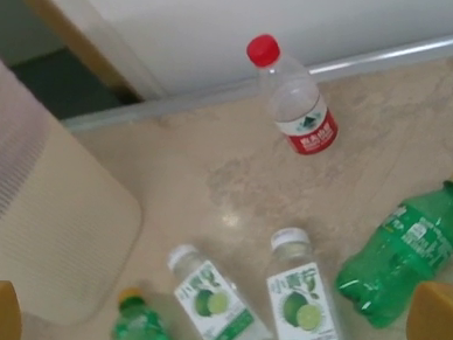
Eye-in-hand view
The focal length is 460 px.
> In standard image coordinates, where y grows downward, which of the green bottle near <420, 234> or the red-capped bottle near <297, 105> has the smaller y value?
The red-capped bottle
> If a detector's box for the green bottle near <420, 234> landed squarely on the red-capped bottle near <297, 105>, is the box displaced to the right or left of where it belongs?
Left
> In a mirrored copy of this image, which would be further right, the cap near <263, 51> or the green bottle near <420, 234>?
The cap
> After mirroring the image left-to-right, which would appear higher, the green bottle near <420, 234> or the cap near <263, 51>?
The cap
> If the red-capped bottle near <297, 105> were shoved to the right across the picture, would it head toward the edge or the middle?
The edge
